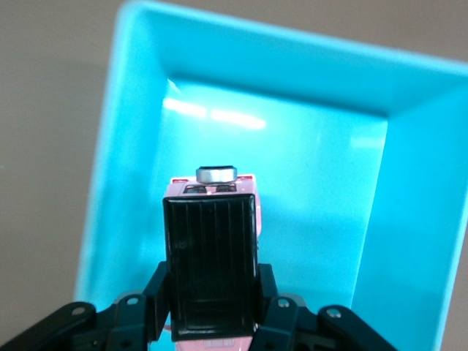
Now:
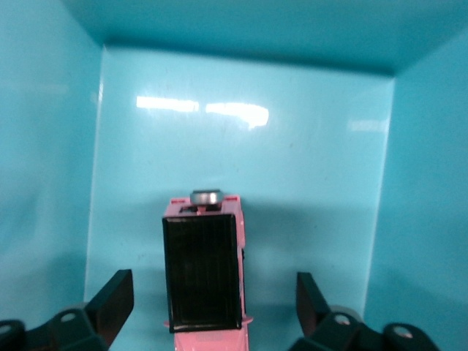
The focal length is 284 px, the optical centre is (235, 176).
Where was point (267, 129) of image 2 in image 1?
[287, 149]
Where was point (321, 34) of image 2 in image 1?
[336, 85]
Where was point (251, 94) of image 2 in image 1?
[277, 122]
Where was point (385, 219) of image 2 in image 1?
[374, 227]
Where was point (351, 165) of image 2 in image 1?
[350, 183]
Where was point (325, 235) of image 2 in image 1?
[326, 237]
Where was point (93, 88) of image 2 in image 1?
[156, 107]
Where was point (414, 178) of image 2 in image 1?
[397, 197]
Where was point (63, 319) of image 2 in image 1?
on the gripper
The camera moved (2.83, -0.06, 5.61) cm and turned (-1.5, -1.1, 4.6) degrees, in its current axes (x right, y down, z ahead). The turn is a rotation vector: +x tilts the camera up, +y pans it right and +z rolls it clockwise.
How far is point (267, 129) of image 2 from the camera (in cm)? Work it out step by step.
In image 1: (287, 149)
Lens distortion: small
Corrected for the turn = (287, 149) rotated by (1.5, 1.1, -4.6) degrees = (290, 137)
Parallax in x = 290 - 267 = 23 px
Pixels from centre = 290 - 235 = 55 px
Depth = (focal length * move right - pixels from centre * move ahead) / parallax = (284 * 2.83 - 55 * 5.61) / 23 = (803.72 - 308.55) / 23 = 495.17 / 23 = 21.5 cm
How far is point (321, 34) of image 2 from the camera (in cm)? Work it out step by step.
In image 1: (336, 85)
Lens distortion: small
Corrected for the turn = (336, 85) rotated by (1.5, 1.1, -4.6) degrees = (335, 68)
Parallax in y = 68 - 34 = 34 px
Pixels from centre = 68 - 176 = -108 px
Depth = (focal length * move down - pixels from centre * move ahead) / parallax = (284 * (-0.06) - (-108) * 5.61) / 34 = (-17.04 - (-605.88)) / 34 = 588.84 / 34 = 17.3 cm
